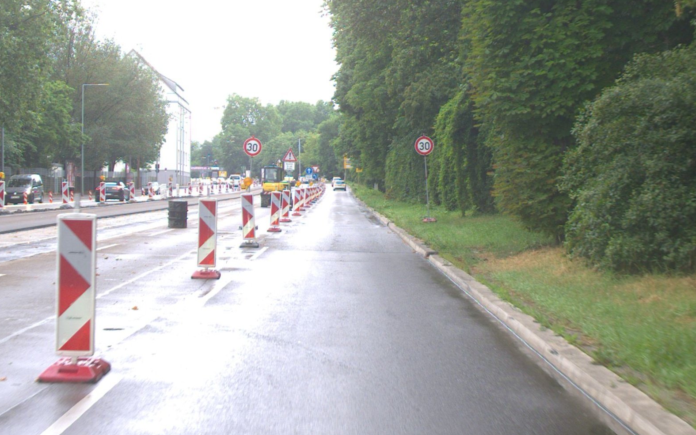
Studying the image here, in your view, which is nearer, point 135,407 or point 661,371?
point 135,407

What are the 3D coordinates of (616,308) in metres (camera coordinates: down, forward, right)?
(0.92, 15.43, 2.73)

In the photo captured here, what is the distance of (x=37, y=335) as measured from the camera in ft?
45.9

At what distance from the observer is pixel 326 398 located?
10.2m

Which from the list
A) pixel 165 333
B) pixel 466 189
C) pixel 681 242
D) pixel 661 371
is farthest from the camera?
pixel 466 189

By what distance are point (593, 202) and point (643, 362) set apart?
9.77 meters

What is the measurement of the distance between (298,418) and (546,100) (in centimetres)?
1678

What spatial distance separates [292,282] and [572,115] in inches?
263

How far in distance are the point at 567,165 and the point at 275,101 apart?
77.9ft

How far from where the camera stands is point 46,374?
11.2 m

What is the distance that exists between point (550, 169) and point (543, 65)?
5.76ft

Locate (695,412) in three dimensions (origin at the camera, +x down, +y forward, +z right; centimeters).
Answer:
(116, 906, 208)

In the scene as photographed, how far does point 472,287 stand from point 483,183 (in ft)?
101

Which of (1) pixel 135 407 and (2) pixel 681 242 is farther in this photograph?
(2) pixel 681 242

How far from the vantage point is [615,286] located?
18.8m

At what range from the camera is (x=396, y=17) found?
4410cm

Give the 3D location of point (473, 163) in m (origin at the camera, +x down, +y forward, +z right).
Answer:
(-1.85, 52.37, 4.35)

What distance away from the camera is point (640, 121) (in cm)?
2124

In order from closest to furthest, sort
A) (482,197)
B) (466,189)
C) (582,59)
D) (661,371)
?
(661,371)
(582,59)
(482,197)
(466,189)

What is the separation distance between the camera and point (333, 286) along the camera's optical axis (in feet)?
69.6

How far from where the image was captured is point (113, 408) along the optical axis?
9513 millimetres

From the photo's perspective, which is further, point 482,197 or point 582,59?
point 482,197

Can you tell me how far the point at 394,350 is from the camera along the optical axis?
43.2ft
